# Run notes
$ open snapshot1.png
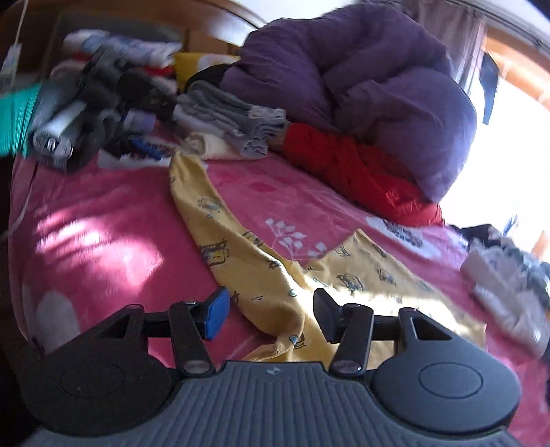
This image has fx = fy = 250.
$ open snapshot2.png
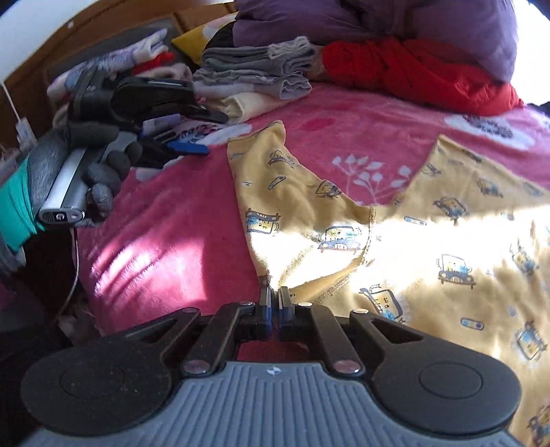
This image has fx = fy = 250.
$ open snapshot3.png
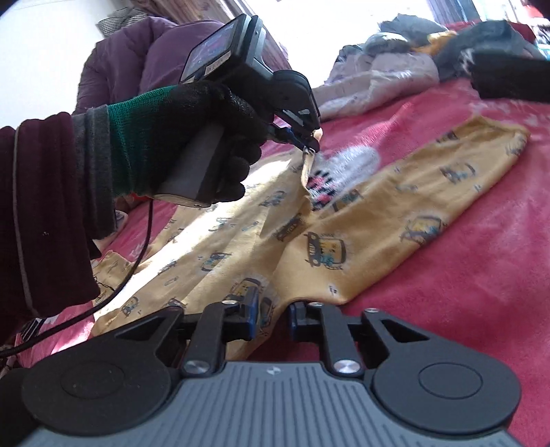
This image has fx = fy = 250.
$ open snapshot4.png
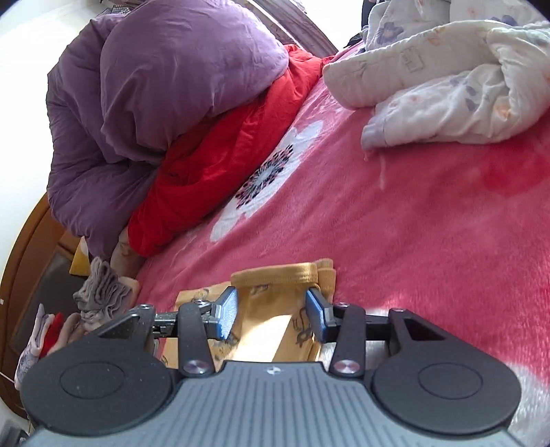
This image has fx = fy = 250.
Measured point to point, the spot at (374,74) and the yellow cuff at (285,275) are 21.9 centimeters apart.
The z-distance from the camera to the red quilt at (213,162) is 43.8 centimeters.
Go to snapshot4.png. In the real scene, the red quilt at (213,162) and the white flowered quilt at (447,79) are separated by 38.6 centimeters, point to point.
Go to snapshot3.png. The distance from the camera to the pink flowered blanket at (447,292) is 11.3 centimeters.
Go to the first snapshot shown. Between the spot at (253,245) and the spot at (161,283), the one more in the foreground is the spot at (161,283).
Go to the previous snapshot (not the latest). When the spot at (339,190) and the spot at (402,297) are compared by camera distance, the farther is the spot at (339,190).
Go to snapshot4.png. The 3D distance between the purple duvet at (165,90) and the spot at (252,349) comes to 41.1 centimeters.
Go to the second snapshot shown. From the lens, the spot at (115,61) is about 27.5 centimeters away.
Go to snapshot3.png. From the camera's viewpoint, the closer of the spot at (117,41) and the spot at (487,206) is the spot at (487,206).
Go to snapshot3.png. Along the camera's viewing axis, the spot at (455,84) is 31.0 centimeters out.
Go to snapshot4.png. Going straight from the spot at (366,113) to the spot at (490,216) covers 19.7 centimeters.
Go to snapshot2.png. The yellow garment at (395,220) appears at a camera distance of 19.8 centimeters.
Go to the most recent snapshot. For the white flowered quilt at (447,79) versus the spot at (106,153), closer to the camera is the white flowered quilt at (447,79).
